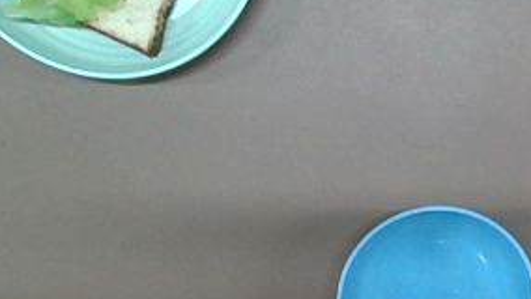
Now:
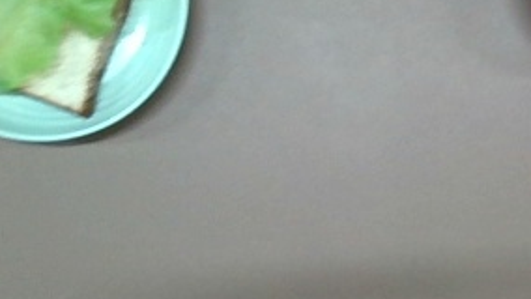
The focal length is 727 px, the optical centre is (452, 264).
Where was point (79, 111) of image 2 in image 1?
[145, 49]
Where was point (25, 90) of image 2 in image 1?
[90, 24]
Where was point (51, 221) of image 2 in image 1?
[110, 162]
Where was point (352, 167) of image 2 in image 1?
[424, 124]
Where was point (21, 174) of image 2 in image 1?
[82, 111]
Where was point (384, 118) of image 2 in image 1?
[461, 75]
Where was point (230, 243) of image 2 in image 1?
[293, 196]
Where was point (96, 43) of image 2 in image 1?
out of view
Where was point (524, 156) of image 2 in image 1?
out of view
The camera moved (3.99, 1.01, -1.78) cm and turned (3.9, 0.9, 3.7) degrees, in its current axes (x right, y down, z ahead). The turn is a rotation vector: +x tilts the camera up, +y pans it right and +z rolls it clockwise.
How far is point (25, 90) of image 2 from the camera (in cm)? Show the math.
In image 1: (90, 24)
Lens distortion: too large to triangulate
Depth ≈ 47.8 cm
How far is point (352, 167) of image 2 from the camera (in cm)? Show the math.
In image 1: (424, 124)
Lens distortion: small
Without the rotation = (424, 124) rotated by (-3.9, -0.9, -3.7) degrees = (406, 177)
Disparity in x = 406 − 352 = 54 px
Pixels from centre = 406 − 452 = -46 px
Depth = (focal length × move right − pixels from centre × move ahead) / disparity = (727 × 3.99 − (-46) × (-1.78)) / 54 = (2900.73 − 81.88) / 54 = 2818.85 / 54 = 52.2 cm
